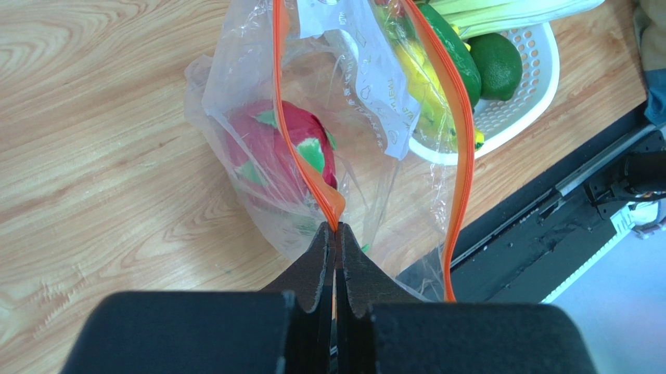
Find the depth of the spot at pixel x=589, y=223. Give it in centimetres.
It's about 51.0 centimetres away.
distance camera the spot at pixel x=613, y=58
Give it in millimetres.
546 millimetres from the camera.
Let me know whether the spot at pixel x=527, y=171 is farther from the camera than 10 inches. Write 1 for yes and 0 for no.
1
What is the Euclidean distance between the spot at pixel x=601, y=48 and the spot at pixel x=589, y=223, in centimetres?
The distance is about 28.4 centimetres.
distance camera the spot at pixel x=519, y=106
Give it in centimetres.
Roughly 39.0 centimetres.
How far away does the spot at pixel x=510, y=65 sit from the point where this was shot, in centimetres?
38.8 centimetres from the camera.
